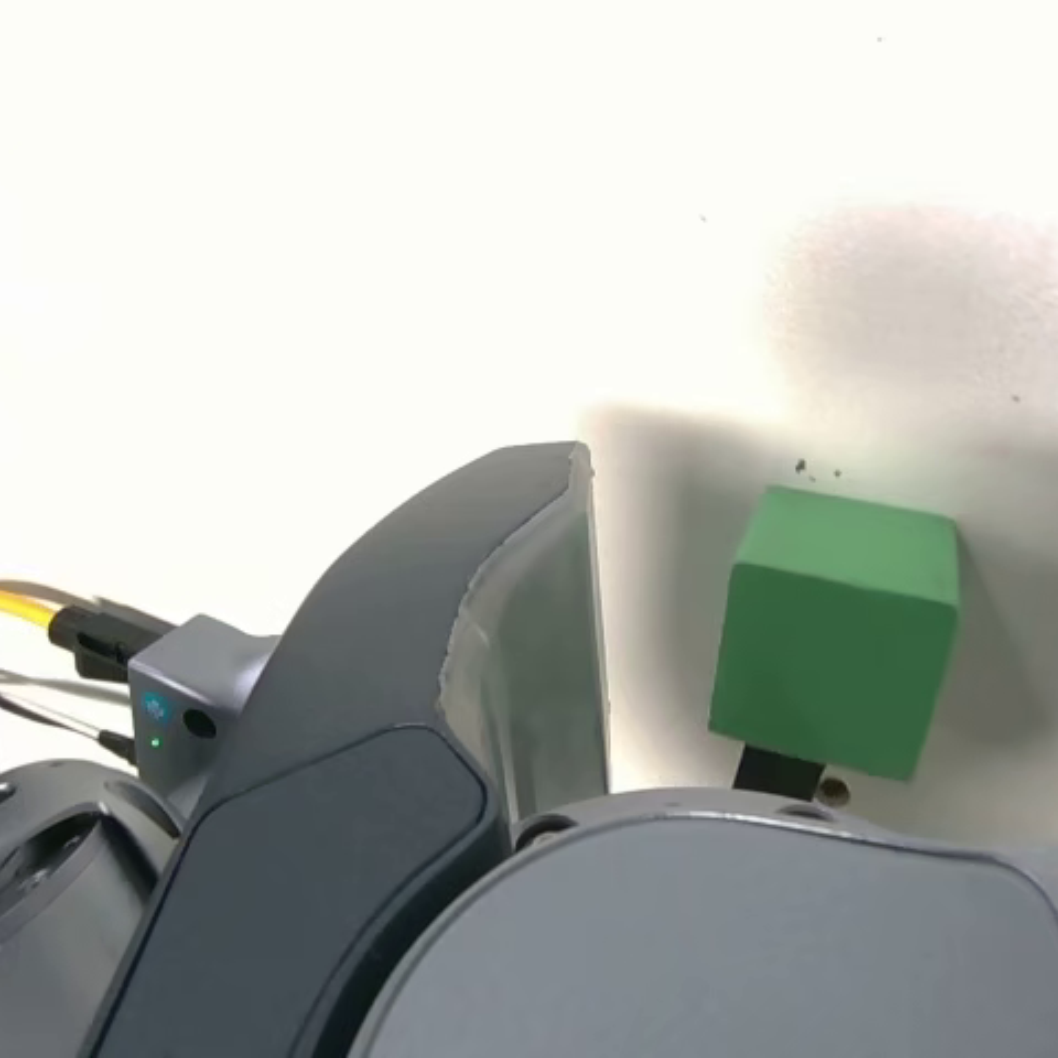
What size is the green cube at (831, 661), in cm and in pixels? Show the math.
Actual size ~ 5.4 cm
Opposite edges: (812, 762), (863, 502)
Size in pixels = sqrt((863 - 812)**2 + (762 - 502)**2) = 265 px
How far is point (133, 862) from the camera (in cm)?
18.3
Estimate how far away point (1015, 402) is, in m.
0.17
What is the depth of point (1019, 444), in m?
0.17
